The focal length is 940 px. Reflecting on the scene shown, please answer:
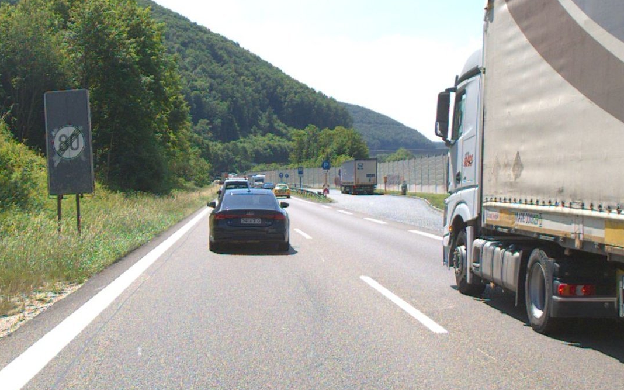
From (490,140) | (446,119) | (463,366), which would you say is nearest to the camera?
(463,366)

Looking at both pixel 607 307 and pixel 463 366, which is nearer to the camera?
pixel 463 366

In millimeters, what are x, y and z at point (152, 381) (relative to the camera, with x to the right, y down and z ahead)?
(-1251, 1393, 7335)

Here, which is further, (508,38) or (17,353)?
(508,38)

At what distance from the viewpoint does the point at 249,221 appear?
826 inches

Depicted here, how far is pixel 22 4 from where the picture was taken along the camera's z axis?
71.0m

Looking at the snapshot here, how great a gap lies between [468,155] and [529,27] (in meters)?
3.13

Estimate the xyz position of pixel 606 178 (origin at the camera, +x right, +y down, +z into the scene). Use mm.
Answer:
(2643, -143, 8739)

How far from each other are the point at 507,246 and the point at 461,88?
3447 mm

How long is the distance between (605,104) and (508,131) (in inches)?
116

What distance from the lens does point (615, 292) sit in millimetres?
9037

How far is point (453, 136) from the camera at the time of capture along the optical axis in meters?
14.6

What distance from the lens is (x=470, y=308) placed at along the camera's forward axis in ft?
40.2

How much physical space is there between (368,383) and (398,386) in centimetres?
23

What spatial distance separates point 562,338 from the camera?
10002mm

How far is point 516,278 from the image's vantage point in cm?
1142

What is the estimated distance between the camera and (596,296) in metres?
9.51

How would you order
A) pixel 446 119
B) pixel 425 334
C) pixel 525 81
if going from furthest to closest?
pixel 446 119
pixel 525 81
pixel 425 334

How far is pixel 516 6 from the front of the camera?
450 inches

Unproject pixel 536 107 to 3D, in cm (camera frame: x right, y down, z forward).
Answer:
(248, -92, 1068)

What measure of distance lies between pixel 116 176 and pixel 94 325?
2164 inches

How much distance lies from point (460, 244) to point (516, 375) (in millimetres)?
6557

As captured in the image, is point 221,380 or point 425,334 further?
point 425,334
